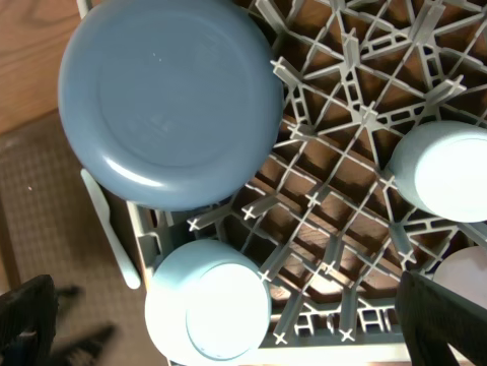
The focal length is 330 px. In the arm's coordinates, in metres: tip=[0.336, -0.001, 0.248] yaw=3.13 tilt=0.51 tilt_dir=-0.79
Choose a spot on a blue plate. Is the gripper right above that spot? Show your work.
Blue plate: at (169, 86)
Going straight down, the gripper lands at: (320, 202)
Error right in the picture ~ -0.106 m
Error up in the picture ~ 0.095 m
Picture right, in the arm's axes = (cos(yaw), sin(yaw)) = (cos(3.13), sin(3.13)) = (-1.000, 0.012)
Picture up, in the arm's axes = (-sin(yaw), cos(yaw)) = (-0.012, -1.000)
Move = error right * picture right + error up * picture up = -0.106 * (-1.000, 0.012) + 0.095 * (-0.012, -1.000) = (0.105, -0.096) m
Target = tip + move = (0.336, -0.001) + (0.105, -0.096) = (0.441, -0.097) m
Distance to move = sqrt(0.105**2 + (-0.096)**2) = 0.142 m
Lined up (within 0.02 m)? 0.142 >= 0.02, so no
